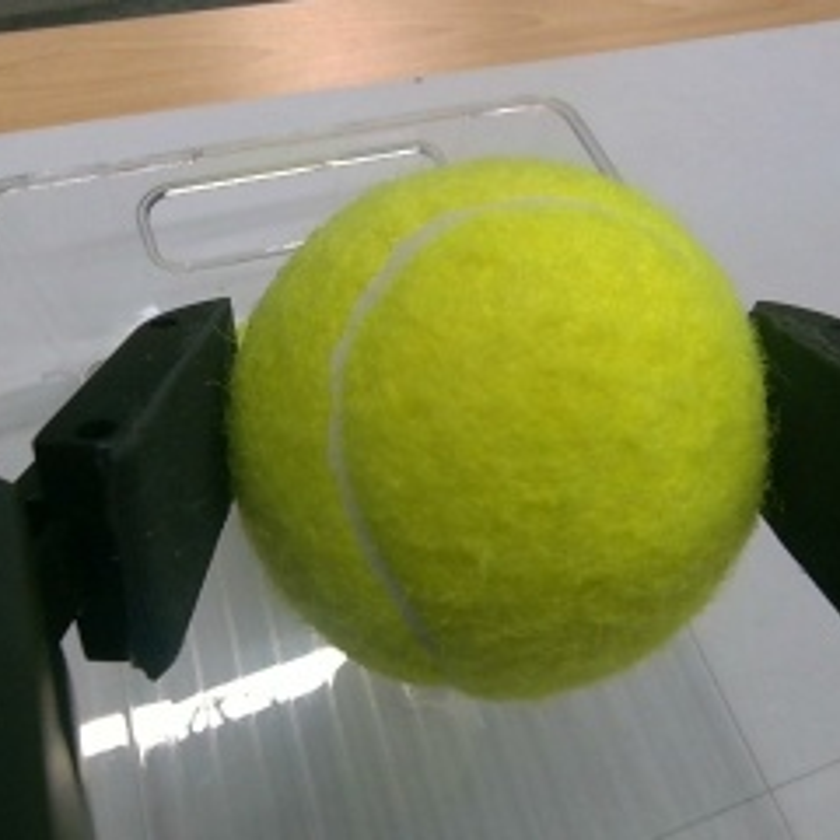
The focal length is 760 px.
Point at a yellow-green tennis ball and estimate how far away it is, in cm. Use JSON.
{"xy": [498, 393], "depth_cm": 8.0}
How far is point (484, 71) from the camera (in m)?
0.340
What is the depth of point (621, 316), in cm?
8.3
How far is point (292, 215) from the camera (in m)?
0.283
